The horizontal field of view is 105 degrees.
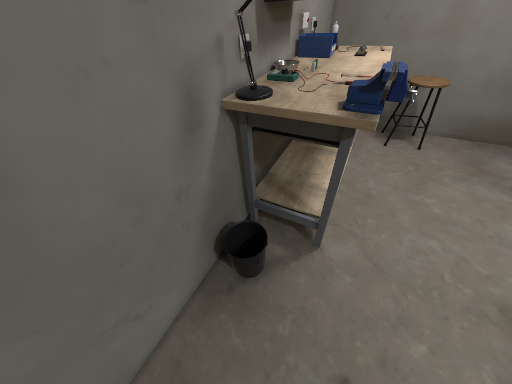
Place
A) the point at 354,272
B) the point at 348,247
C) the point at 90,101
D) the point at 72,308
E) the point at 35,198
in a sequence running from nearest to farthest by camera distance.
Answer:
the point at 35,198
the point at 90,101
the point at 72,308
the point at 354,272
the point at 348,247

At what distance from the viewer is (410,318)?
97.6 centimetres

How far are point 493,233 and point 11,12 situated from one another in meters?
2.263

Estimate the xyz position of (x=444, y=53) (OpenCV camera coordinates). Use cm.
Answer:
(172.2, -126.5, 179.7)

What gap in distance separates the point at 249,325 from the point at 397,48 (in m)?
2.674

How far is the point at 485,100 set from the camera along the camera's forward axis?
186.2 centimetres

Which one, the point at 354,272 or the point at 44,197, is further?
the point at 354,272

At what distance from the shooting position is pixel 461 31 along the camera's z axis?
5.497ft

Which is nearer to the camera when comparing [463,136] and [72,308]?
[72,308]

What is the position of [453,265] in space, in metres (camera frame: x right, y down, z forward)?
(1.157, 0.431, 1.153)

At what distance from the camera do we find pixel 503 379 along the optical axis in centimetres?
80.6

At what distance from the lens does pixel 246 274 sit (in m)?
1.126

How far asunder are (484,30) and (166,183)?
2.713 m

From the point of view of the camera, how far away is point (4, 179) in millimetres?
378

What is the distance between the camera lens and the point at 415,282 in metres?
1.097

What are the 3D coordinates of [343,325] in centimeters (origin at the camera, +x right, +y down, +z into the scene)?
(43.2, 65.9, 97.1)

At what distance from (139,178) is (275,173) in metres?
1.005

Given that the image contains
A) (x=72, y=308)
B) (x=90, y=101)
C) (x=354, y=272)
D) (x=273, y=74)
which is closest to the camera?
(x=90, y=101)

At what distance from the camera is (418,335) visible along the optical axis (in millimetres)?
926

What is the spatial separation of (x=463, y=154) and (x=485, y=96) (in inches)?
21.56

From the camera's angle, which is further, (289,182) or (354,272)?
(289,182)

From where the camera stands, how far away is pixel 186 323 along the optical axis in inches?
39.95

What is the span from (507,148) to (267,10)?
2679 millimetres
